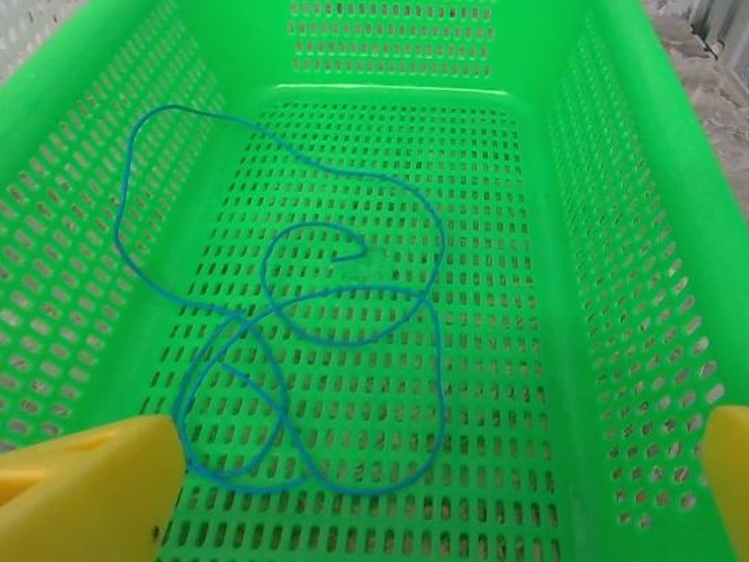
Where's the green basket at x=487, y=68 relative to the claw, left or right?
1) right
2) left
1
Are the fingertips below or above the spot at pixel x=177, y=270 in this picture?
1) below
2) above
1
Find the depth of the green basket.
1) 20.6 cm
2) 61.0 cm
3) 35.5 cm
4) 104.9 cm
3
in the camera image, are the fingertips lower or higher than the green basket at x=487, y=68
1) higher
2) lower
2
